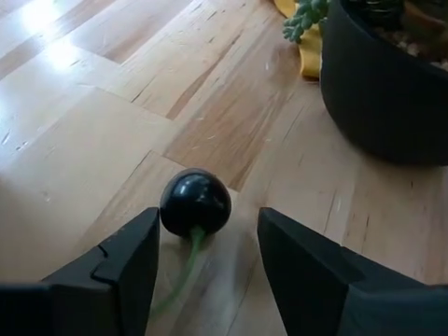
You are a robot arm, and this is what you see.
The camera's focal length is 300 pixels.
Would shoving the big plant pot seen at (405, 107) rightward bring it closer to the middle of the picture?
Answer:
no
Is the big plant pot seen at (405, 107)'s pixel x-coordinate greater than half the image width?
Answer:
yes
